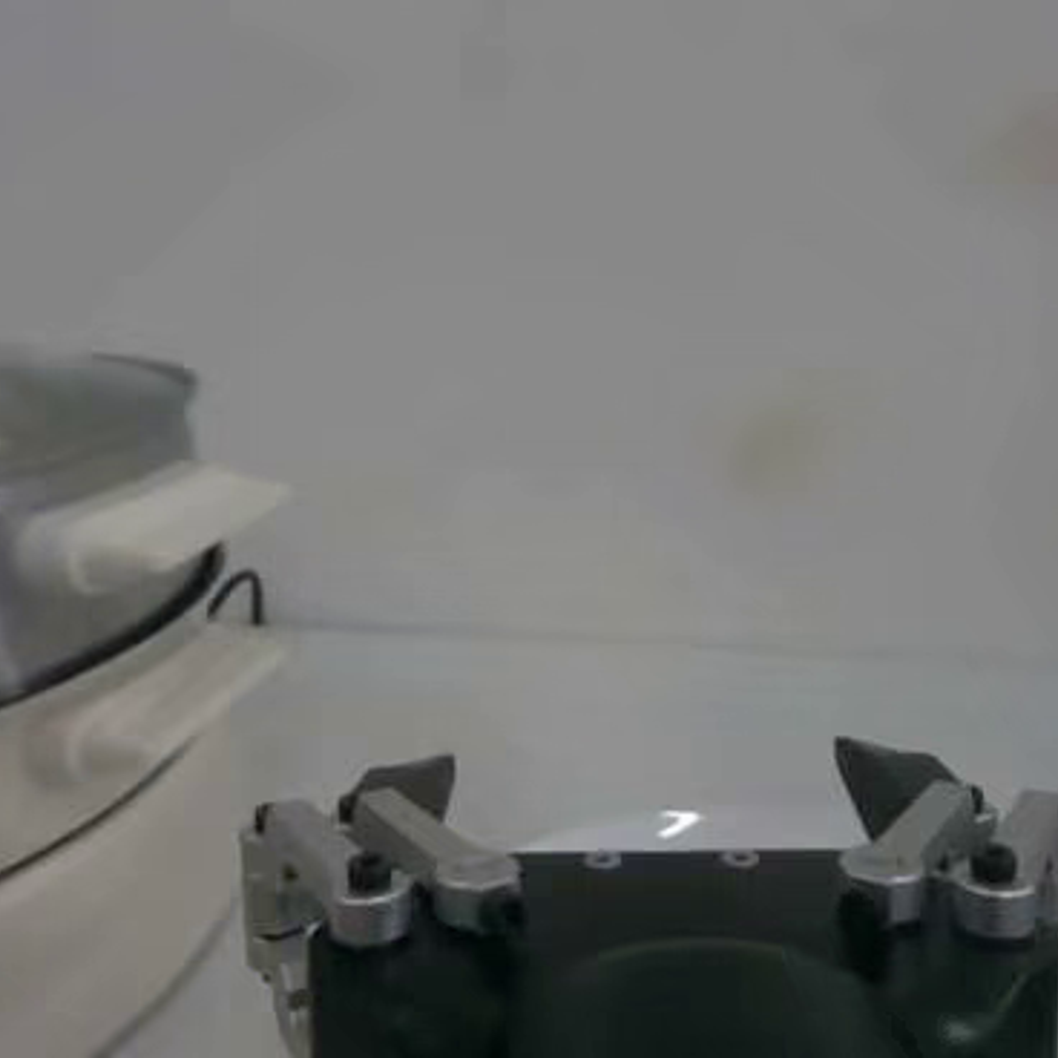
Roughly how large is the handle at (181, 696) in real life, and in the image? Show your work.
Physical size ≈ 9.2 cm
Edges: (49, 780), (275, 637)
Apparent size = sqrt((275 - 49)^2 + (780 - 637)^2) = 267 px
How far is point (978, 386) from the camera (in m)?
0.57
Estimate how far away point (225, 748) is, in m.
0.41
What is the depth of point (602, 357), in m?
0.58
